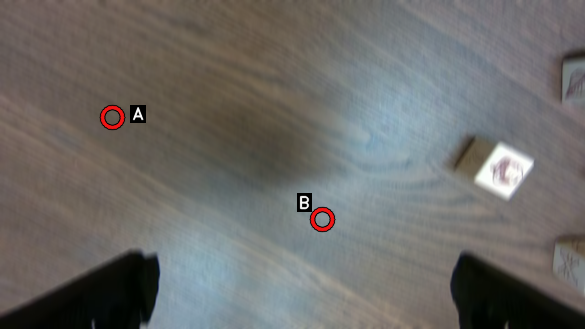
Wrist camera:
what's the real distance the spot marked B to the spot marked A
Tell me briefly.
About 18.6 cm apart.

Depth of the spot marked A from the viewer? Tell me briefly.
About 23.1 cm from the camera.

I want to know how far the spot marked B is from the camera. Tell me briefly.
Somewhere near 24.9 cm.

